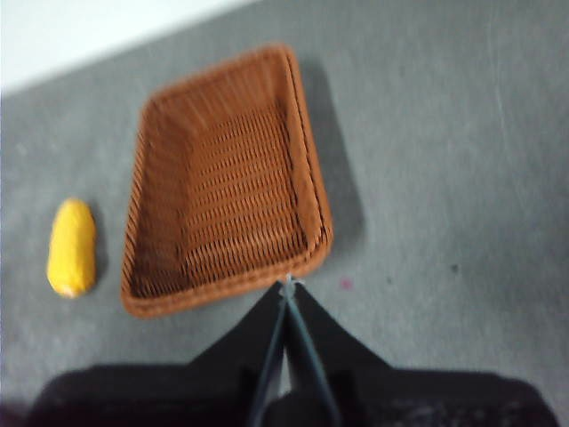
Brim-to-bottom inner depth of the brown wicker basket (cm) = 5.8
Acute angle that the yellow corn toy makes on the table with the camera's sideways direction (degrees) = 74
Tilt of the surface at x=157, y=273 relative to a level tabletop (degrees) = 68
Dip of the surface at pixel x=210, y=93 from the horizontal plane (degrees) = 79
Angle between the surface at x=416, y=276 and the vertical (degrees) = 90
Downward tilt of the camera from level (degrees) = 54
